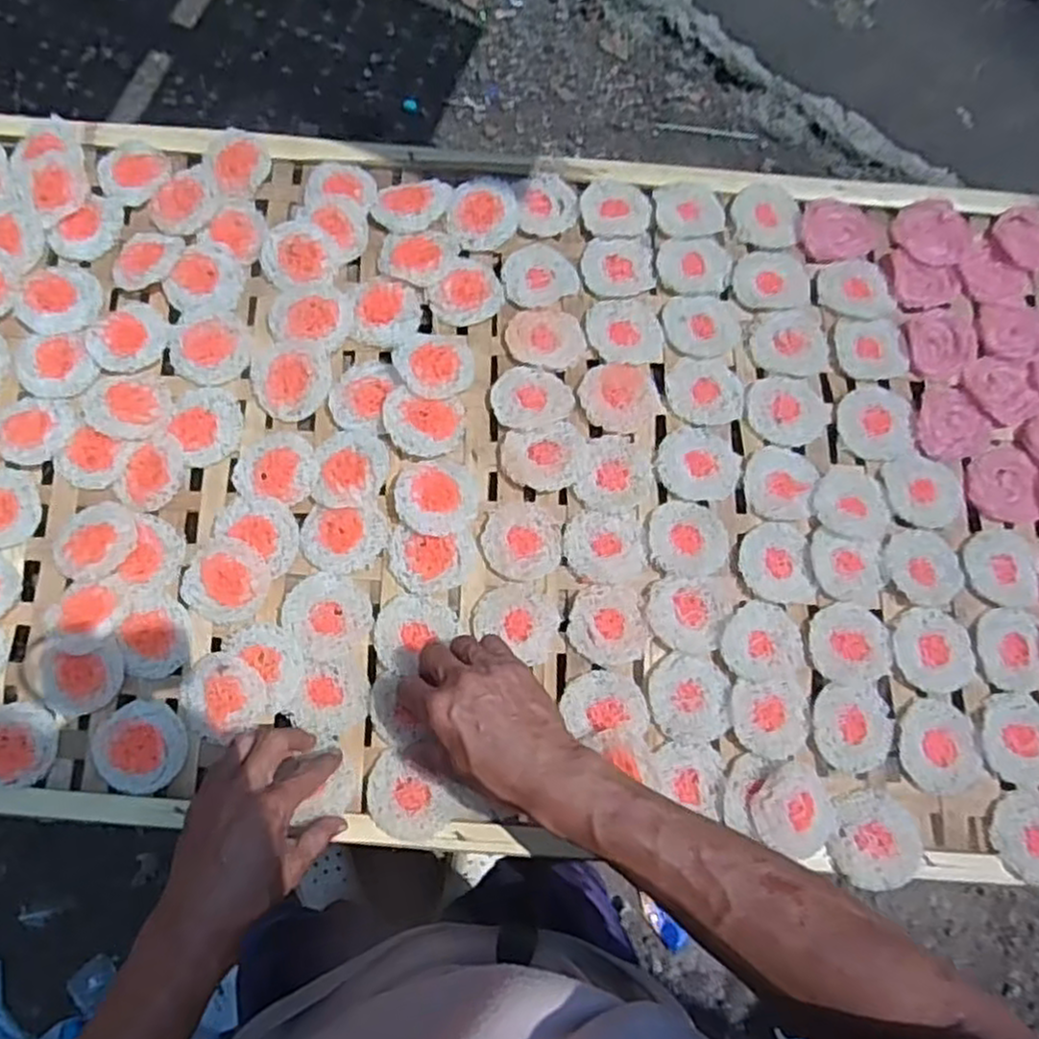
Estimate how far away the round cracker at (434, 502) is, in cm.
60.5
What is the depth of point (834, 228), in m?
0.683
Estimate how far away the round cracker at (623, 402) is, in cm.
63.5
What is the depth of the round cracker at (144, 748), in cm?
56.4
